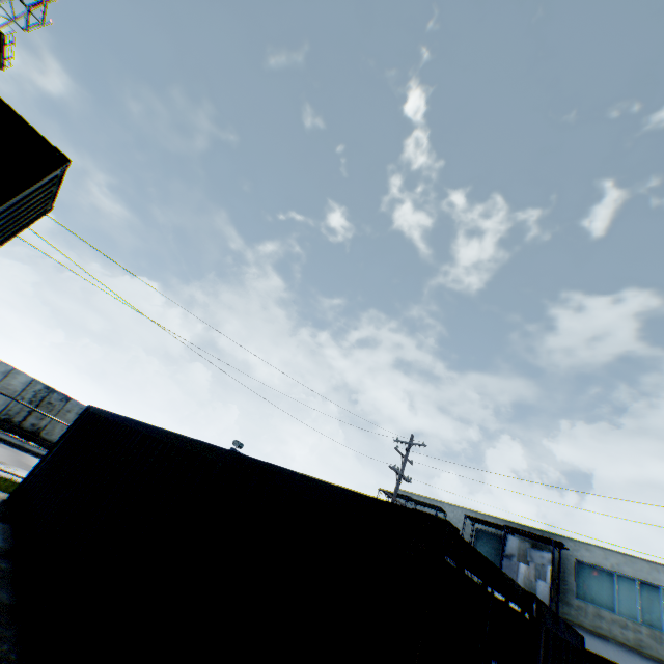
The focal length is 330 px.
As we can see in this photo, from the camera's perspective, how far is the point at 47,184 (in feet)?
19.7

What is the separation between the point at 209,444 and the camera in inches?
195

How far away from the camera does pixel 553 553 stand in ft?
73.9

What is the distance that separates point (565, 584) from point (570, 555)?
6.19 feet

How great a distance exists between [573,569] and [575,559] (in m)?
0.67

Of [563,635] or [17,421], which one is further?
[17,421]

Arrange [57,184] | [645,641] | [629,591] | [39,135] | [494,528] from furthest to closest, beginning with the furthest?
[494,528] > [629,591] > [645,641] > [57,184] > [39,135]

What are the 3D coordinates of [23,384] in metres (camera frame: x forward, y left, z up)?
(21.56, 20.05, -3.40)

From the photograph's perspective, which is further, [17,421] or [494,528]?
[494,528]

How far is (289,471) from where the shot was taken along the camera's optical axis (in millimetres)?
3617

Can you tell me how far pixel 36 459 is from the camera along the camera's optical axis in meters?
18.7

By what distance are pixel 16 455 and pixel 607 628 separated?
3548cm

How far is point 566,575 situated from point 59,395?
3738 cm

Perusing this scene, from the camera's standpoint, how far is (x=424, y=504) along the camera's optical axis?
1195 inches

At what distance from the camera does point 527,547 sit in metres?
23.2

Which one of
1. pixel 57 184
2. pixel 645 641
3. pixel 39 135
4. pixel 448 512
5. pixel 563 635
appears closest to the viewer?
pixel 563 635

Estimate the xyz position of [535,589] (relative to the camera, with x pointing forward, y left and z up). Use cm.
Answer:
(2177, -1337, -1690)

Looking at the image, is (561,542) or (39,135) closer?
(39,135)

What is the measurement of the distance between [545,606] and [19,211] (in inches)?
393

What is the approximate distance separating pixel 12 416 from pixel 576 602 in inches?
1525

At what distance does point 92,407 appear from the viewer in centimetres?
1048

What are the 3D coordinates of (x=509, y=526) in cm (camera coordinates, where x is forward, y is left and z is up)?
(2483, -1331, -1455)

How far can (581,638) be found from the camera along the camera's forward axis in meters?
4.93
